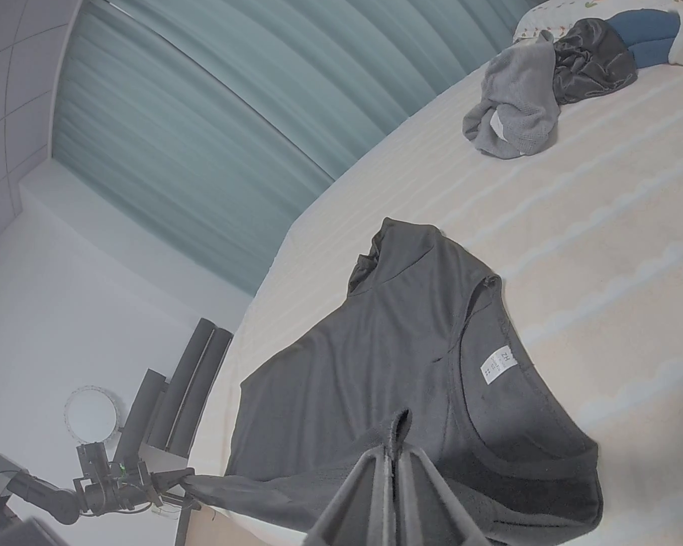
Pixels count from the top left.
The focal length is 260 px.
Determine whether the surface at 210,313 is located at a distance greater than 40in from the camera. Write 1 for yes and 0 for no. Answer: 1
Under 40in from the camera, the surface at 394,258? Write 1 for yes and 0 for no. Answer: 1
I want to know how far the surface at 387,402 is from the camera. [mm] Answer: Its depth is about 247mm.
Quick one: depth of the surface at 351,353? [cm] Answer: 35.3cm.
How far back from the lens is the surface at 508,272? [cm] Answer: Estimated at 22.8cm.
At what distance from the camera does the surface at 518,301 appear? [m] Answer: It's roughly 0.201m from the lens.
